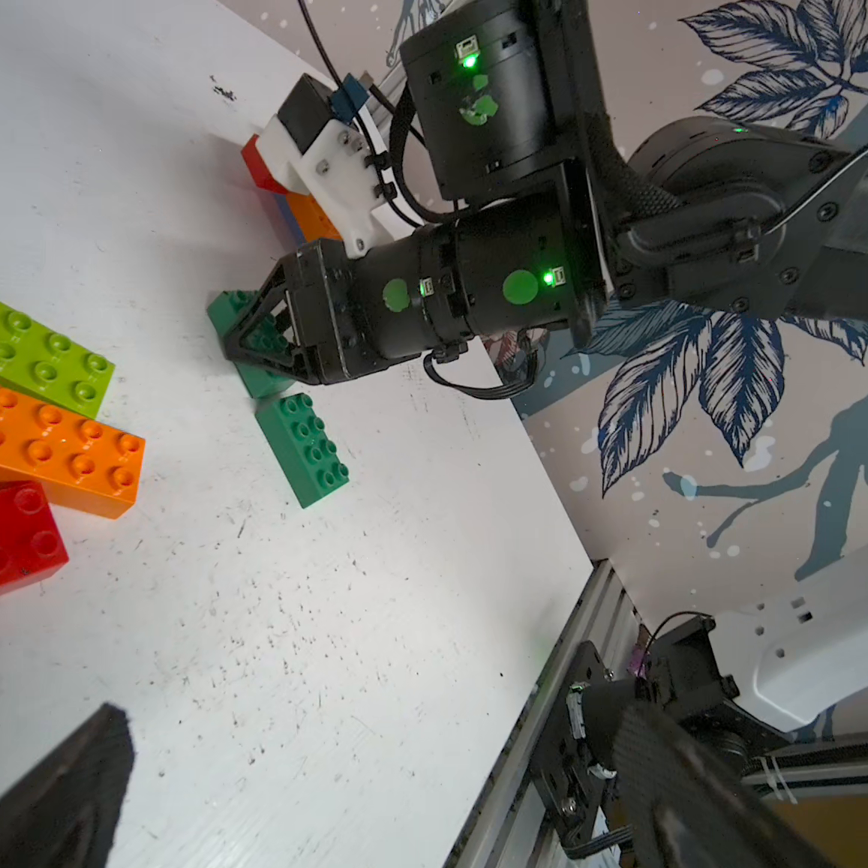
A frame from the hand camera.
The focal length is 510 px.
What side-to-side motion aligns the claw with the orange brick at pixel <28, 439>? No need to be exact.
Left by 13 centimeters.
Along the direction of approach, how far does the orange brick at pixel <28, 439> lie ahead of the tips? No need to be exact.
11 centimeters.
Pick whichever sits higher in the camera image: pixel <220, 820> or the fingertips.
The fingertips.
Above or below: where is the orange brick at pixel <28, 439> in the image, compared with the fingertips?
Above.
